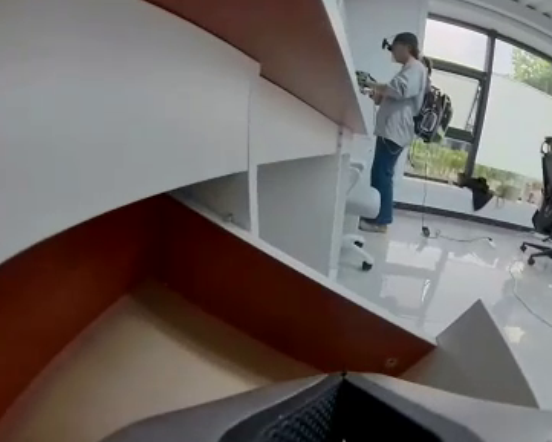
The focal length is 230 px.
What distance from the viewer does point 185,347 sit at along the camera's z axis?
0.186 metres

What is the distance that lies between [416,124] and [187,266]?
183.3 centimetres

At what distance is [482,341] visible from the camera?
0.342ft

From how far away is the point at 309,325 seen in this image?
0.187 meters

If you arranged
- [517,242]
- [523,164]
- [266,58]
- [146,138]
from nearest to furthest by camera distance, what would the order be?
[146,138] < [266,58] < [517,242] < [523,164]

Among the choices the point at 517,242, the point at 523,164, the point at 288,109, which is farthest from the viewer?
the point at 523,164

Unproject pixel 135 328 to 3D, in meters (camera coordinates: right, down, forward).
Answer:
(-0.128, 0.087, 0.185)

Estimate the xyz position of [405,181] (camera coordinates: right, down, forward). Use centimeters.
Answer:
(155.7, -54.5, 254.0)

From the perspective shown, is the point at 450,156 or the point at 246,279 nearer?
the point at 246,279

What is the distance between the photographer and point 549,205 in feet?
3.519

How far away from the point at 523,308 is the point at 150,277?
5.595 feet

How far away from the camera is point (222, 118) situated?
13.4 centimetres

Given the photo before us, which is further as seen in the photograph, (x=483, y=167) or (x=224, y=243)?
(x=483, y=167)

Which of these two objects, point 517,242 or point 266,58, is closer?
point 266,58

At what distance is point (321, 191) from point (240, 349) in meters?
0.550

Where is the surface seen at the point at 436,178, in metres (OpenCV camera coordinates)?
(2.080, -0.660, 2.591)

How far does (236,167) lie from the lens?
0.160 m

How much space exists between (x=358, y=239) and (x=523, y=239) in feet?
7.826

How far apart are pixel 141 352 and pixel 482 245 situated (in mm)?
2506

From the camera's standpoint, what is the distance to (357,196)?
104.0 cm

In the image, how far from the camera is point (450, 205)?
238.5 cm

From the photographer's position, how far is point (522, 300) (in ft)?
2.753

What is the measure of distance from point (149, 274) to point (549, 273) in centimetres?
256.8
